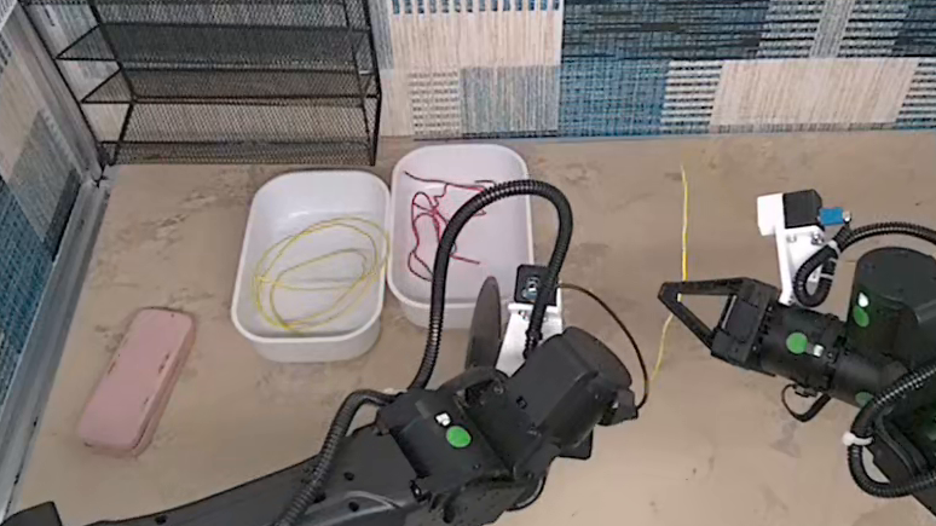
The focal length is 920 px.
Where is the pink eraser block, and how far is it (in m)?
(126, 405), 0.955 m
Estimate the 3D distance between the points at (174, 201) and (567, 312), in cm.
52.7
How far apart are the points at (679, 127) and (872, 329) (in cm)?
69.4
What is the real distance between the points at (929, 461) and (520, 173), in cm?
61.7
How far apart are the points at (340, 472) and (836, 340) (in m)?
0.382
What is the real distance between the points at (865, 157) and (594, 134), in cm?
36.6
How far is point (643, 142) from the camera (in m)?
1.281
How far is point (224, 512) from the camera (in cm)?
47.7
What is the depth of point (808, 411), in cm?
70.7
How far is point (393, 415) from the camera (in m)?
0.552
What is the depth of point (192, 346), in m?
1.035
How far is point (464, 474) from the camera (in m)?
0.534
